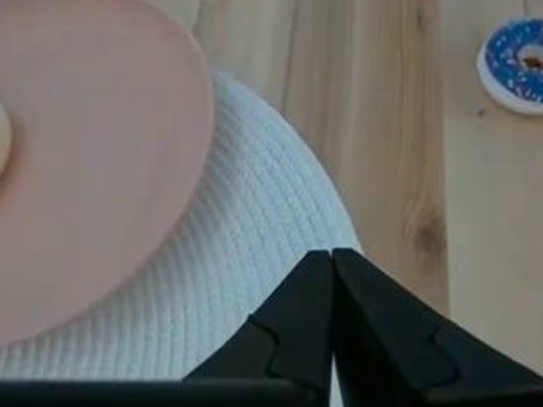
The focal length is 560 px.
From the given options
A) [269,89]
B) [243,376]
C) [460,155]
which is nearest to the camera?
[243,376]

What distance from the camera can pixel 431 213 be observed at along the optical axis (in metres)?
0.239

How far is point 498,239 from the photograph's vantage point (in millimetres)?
230

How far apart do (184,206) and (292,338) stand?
0.175m

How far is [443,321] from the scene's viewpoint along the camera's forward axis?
0.075 m

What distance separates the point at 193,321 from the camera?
22.7cm

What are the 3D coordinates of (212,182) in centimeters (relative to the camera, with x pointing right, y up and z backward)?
(-2.7, 1.0, -25.6)

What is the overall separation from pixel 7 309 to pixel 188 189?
88mm

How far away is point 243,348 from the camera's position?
0.223 ft

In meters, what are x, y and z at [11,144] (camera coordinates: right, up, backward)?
(-0.126, 0.029, -0.272)

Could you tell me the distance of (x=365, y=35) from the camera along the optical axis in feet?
0.945

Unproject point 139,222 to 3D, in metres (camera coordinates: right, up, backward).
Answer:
(-0.057, -0.008, -0.247)

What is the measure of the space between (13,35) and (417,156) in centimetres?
22.0

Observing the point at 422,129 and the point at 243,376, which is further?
the point at 422,129

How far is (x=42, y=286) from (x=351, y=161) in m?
0.143

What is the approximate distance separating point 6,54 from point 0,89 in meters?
0.022

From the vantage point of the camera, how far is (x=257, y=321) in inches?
2.95

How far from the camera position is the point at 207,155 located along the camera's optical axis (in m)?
0.238

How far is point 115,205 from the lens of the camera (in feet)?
0.822

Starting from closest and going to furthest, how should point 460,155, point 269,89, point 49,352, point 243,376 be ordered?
point 243,376 < point 49,352 < point 460,155 < point 269,89

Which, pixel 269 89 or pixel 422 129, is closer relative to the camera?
pixel 422 129

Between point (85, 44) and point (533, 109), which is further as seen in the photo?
point (85, 44)
